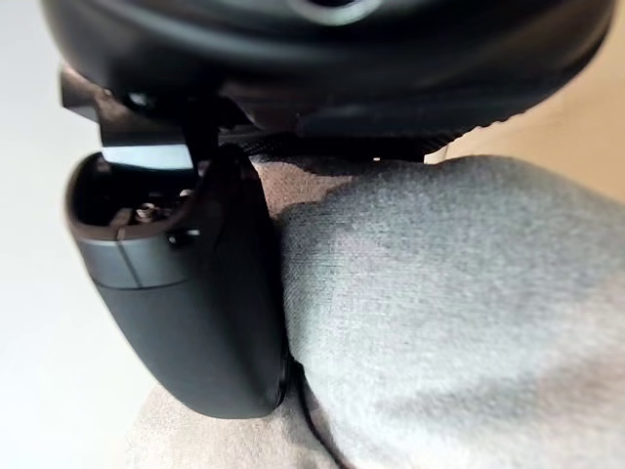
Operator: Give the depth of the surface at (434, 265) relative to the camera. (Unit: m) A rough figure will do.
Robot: 0.07 metres.
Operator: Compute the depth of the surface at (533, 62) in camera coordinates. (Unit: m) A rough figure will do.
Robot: 0.05 metres.
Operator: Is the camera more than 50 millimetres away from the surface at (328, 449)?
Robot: Yes.
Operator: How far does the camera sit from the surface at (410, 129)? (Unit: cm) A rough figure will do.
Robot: 6 centimetres.
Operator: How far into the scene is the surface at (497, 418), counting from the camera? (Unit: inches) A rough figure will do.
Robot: 2 inches.
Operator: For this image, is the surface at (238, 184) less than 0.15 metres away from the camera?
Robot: Yes.
